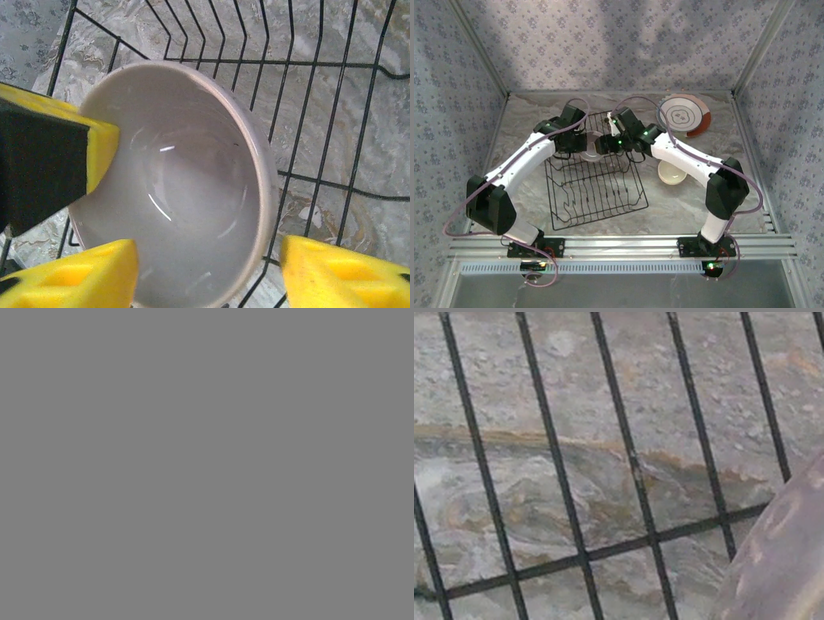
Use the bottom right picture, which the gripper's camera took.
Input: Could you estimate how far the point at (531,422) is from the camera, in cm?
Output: about 24.6 cm
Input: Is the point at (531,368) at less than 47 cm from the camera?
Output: yes
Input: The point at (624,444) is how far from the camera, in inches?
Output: about 9.6 in
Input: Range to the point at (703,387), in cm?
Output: about 24.2 cm
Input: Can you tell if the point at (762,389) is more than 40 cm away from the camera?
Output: no
